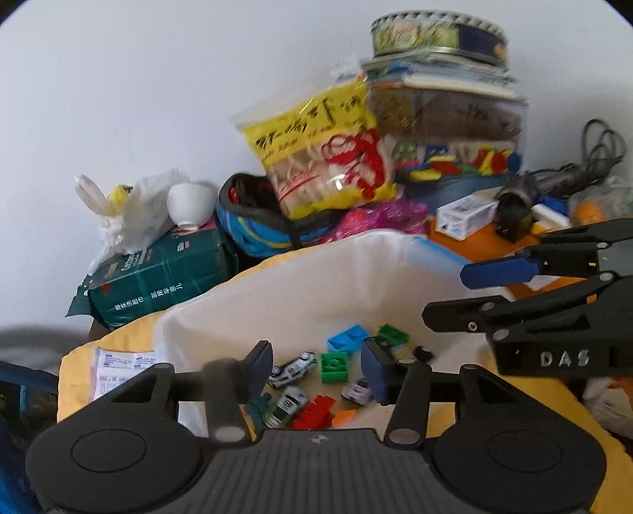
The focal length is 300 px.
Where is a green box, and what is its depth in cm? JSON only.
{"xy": [158, 277], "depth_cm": 41.4}
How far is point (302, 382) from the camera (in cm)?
30.7
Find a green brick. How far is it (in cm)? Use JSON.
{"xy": [334, 367], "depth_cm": 31.0}
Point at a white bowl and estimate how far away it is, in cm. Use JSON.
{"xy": [189, 204], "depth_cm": 45.1}
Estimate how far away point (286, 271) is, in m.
0.27
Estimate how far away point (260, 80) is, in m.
0.45
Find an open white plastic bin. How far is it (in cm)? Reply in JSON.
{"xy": [277, 285], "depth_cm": 27.5}
